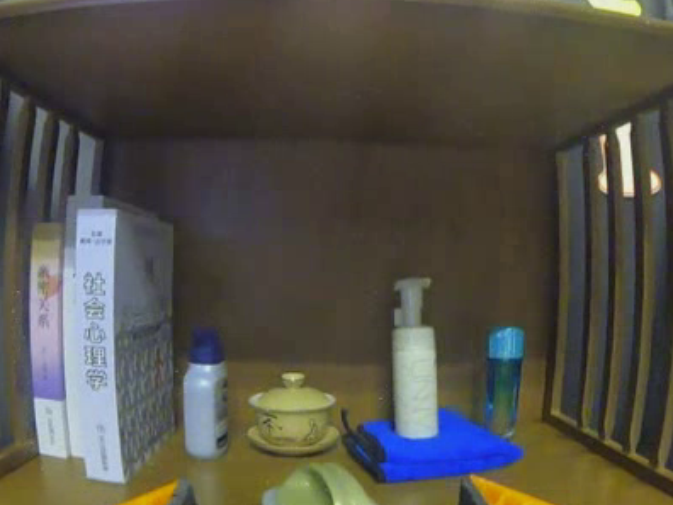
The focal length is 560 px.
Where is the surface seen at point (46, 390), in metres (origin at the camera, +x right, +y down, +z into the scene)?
(-0.244, 0.133, 0.411)

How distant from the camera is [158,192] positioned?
0.599m

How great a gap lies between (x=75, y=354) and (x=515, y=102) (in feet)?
1.450

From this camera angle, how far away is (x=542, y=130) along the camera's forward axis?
1.738ft

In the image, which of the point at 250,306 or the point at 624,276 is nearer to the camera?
the point at 624,276

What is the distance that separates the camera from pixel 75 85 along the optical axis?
15.92 inches

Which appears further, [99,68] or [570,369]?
[570,369]

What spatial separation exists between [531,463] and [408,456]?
12.0 centimetres

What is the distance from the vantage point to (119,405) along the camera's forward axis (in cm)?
38.4

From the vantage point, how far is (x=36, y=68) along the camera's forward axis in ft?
1.176

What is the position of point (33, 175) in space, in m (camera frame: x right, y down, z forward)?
(-0.261, -0.076, 0.426)

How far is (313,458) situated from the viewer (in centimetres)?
47.6

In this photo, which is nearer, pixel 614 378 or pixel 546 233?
pixel 614 378

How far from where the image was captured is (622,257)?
46.1 centimetres

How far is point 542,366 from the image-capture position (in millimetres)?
608

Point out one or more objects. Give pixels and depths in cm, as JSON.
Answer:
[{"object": "wooden countertop", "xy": [38, 504], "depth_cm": 32.0}, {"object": "top shelf", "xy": [327, 51], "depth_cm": 36.0}, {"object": "pump bottle", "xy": [415, 359], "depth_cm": 51.6}, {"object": "lidded tea cup", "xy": [293, 414], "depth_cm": 46.8}, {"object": "blue cap", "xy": [206, 347], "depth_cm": 46.3}, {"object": "countertop stand books", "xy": [106, 334], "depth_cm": 37.7}]

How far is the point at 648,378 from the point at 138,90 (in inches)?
20.16

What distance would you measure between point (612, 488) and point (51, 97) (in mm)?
607
